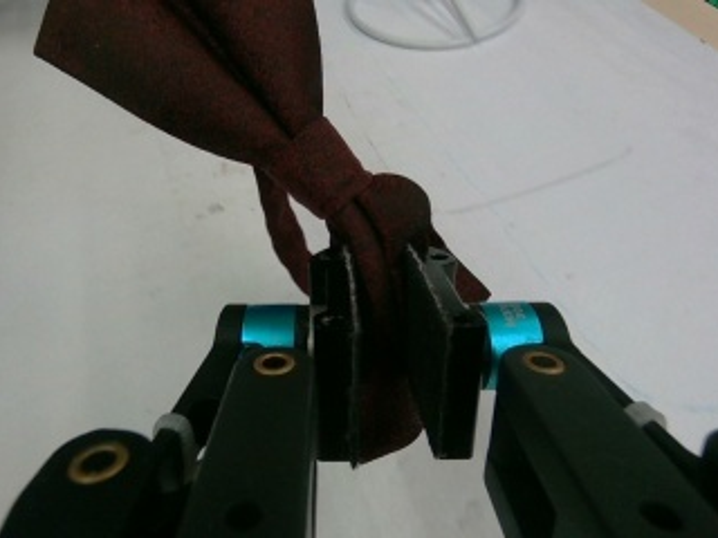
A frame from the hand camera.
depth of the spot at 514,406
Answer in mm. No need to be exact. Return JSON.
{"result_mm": 65}

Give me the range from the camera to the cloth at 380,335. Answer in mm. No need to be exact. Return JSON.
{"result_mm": 97}

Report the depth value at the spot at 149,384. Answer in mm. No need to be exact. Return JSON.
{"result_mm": 211}

